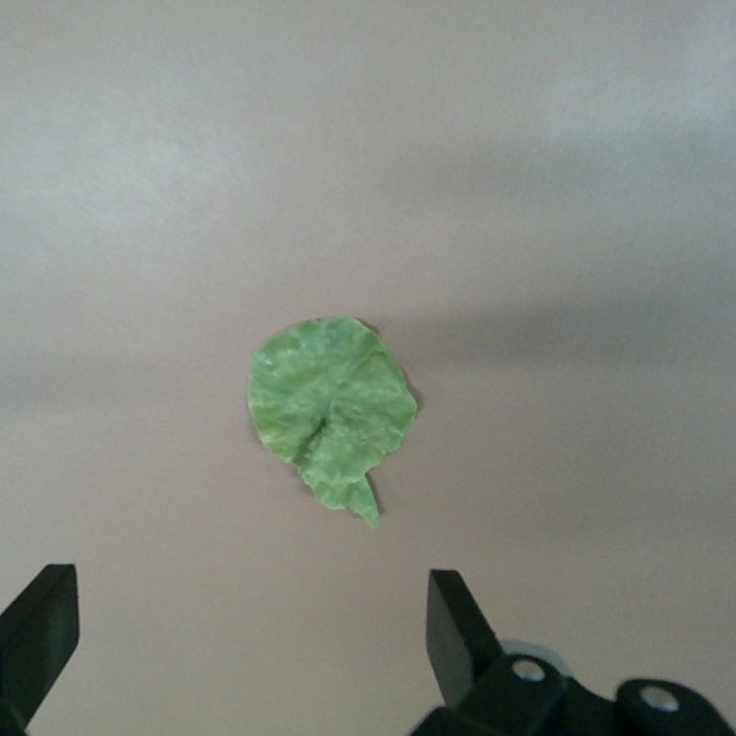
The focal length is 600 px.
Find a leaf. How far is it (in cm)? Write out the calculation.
Location: (333, 407)
Opposite edges: (293, 462), (393, 359)
Span in pixels = sqrt((393 - 293)^2 + (462 - 359)^2) = 144 px
Actual span ≈ 9.8 cm
Depth = focal length * actual span / span in pixels = 600 * 9.8 / 144 = 40.8 cm
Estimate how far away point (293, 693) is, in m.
0.477
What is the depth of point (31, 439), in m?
0.425
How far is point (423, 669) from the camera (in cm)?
45.9
